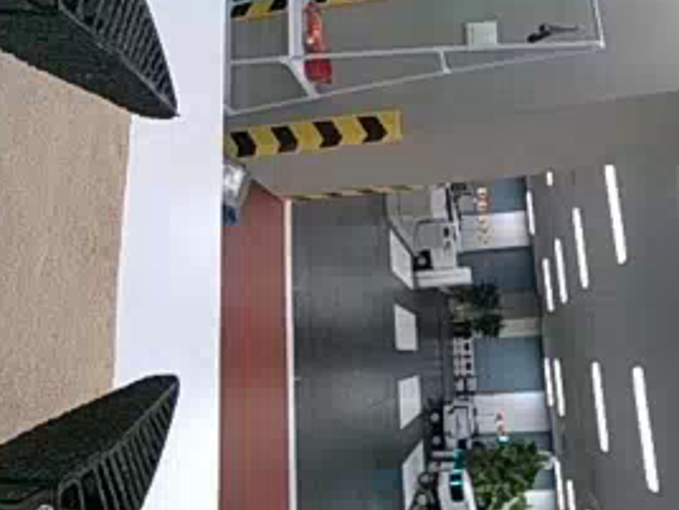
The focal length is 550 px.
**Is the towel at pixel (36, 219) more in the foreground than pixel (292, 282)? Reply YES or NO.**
YES

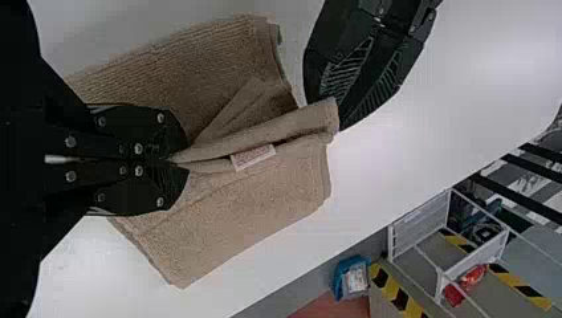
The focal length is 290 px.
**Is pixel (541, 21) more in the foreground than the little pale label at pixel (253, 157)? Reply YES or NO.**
NO

